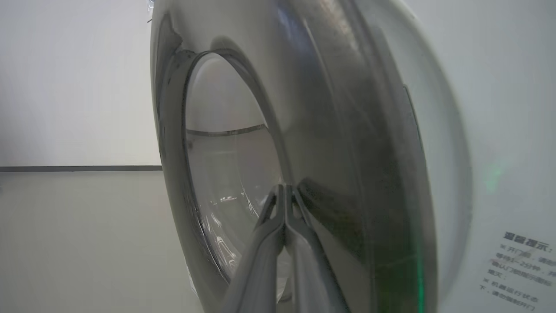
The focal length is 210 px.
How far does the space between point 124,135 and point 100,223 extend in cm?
62.9

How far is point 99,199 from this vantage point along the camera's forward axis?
1.051 m

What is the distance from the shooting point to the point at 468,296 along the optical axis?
0.118m

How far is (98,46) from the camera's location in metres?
1.161

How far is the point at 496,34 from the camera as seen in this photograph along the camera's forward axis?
0.091 m

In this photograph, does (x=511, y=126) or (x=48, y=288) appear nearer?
(x=511, y=126)

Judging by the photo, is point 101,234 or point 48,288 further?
point 101,234

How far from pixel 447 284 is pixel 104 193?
1439 millimetres

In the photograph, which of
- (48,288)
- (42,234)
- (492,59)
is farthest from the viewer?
(42,234)

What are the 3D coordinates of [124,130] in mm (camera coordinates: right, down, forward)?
(-947, -159, 1299)

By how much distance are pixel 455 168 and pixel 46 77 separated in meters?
1.754

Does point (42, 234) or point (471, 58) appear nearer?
point (471, 58)

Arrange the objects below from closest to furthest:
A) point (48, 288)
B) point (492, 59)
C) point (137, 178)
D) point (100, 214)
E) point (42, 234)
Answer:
1. point (492, 59)
2. point (48, 288)
3. point (42, 234)
4. point (100, 214)
5. point (137, 178)

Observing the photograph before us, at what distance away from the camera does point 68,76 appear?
1.165 meters

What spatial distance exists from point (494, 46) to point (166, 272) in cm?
83.7

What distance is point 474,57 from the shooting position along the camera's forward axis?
9.8 centimetres

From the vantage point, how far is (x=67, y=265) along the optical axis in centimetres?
66.1

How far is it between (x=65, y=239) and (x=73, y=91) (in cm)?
89.9

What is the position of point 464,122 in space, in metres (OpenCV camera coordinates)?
(0.095, -0.017, 0.106)

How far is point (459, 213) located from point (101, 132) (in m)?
1.669

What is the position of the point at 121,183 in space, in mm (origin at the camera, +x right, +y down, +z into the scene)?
(-919, 160, 1243)

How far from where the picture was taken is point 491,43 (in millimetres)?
93

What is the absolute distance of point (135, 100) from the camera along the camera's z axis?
4.152 feet
